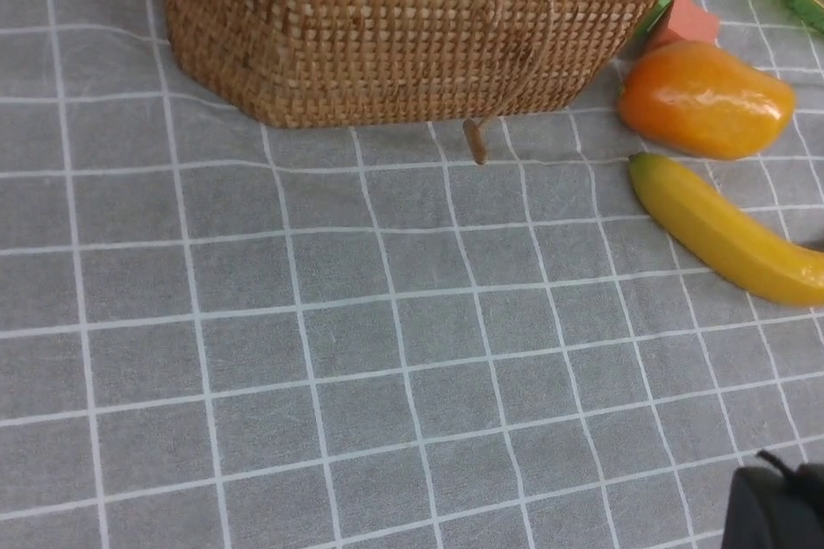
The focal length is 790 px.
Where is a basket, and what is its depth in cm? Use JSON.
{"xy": [314, 62], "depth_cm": 38.2}
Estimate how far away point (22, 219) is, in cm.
36.3
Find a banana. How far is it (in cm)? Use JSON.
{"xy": [798, 277], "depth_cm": 48.9}
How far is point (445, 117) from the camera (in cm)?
46.5
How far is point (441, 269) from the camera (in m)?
0.434
